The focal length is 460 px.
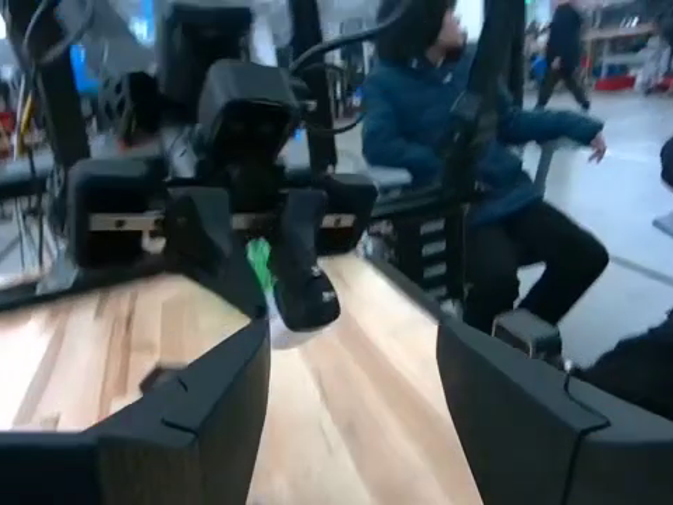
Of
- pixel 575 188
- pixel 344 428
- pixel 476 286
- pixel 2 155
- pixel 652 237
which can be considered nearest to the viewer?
pixel 344 428

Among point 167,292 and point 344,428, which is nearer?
point 344,428

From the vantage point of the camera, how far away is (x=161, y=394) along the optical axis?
0.218ft

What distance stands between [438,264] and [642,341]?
32.2 cm

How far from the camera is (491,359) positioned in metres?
0.083

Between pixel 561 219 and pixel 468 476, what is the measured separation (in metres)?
1.219

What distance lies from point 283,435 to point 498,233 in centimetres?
109.7

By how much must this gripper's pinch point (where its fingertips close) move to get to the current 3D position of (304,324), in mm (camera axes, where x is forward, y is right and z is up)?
(99, -20, -13)

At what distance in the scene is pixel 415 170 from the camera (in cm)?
127.7

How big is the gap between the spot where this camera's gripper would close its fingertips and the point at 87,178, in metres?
0.180

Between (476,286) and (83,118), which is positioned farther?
(476,286)

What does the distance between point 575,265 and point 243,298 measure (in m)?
1.336

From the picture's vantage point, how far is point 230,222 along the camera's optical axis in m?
0.249

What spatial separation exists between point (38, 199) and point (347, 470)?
0.897 metres

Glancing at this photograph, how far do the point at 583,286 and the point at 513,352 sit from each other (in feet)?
4.775

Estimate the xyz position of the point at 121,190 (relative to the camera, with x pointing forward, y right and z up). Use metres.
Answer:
(0.233, -0.113, 0.033)

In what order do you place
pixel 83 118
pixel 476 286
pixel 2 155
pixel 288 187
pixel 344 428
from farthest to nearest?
1. pixel 476 286
2. pixel 2 155
3. pixel 83 118
4. pixel 344 428
5. pixel 288 187

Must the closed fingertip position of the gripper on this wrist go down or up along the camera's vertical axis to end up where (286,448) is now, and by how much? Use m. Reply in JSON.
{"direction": "down", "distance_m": 0.123}

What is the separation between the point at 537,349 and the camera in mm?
327

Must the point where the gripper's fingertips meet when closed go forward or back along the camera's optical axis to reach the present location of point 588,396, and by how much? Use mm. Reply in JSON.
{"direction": "back", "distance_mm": 40}

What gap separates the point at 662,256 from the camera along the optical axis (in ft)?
7.472

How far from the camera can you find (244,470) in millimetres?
82

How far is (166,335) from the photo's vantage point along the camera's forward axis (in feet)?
1.633

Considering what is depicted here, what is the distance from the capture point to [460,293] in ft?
2.750

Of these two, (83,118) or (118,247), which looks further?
(83,118)

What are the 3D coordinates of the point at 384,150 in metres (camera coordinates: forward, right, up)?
(1.319, 0.137, 0.292)

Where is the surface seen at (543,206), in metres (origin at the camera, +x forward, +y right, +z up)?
(1.354, 0.602, 0.133)
